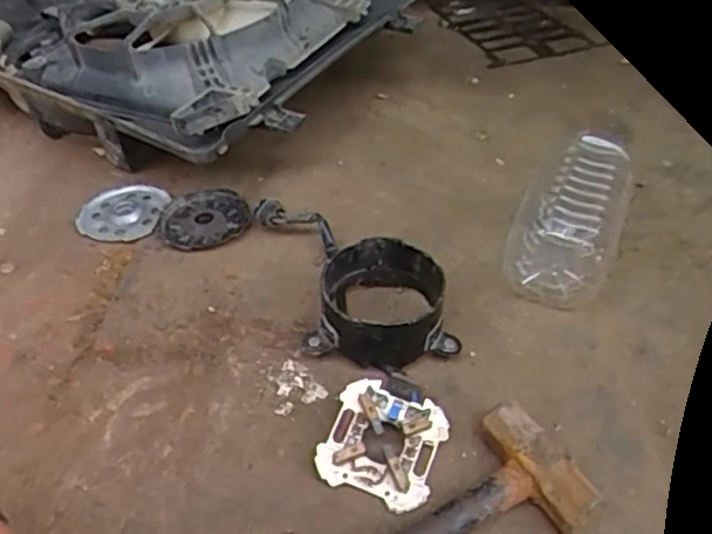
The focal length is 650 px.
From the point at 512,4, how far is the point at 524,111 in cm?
26.9

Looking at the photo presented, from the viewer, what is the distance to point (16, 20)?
1074 mm

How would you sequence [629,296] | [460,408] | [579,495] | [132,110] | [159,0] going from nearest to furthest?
[579,495] < [460,408] < [629,296] < [132,110] < [159,0]

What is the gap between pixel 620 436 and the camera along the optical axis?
522 millimetres

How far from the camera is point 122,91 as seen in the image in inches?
32.72

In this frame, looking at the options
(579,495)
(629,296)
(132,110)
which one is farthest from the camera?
(132,110)

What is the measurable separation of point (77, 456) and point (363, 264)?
11.82 inches

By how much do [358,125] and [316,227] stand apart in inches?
8.99

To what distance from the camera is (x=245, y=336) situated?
24.58 inches

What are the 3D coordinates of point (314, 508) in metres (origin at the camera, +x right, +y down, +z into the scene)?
(-0.031, 0.182, 0.494)

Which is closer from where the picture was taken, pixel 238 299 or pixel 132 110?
pixel 238 299

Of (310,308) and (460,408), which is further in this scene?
(310,308)

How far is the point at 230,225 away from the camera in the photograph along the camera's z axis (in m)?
0.75

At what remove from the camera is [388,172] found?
0.80 m

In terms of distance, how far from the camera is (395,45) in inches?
39.87

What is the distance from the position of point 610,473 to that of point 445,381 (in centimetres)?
14.8

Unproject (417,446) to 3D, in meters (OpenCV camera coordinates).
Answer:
(0.048, 0.140, 0.509)

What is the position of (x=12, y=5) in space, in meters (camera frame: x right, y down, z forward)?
(-0.581, -0.442, 1.107)

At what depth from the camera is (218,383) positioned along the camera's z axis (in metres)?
0.59

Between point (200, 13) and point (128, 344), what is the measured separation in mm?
453

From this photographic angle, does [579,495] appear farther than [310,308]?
No

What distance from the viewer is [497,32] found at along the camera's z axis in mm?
1093

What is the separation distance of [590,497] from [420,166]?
46.0 centimetres
